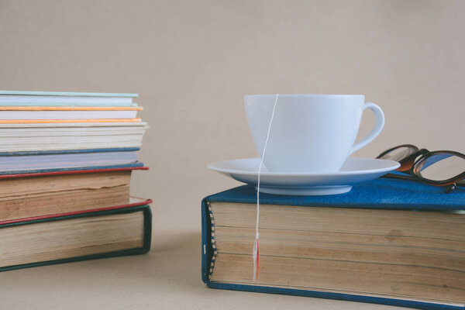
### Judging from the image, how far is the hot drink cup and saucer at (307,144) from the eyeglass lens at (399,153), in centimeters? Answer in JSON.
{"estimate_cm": 17.3}

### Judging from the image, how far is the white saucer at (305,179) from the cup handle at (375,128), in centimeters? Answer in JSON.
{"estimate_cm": 12.2}

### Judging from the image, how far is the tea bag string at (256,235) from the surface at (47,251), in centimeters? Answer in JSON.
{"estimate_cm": 21.1}

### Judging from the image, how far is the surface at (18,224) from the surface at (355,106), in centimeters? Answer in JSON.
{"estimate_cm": 29.1}

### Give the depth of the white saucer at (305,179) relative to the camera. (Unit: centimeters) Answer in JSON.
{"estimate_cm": 55.6}

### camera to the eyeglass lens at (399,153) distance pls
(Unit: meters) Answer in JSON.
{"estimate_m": 0.746}

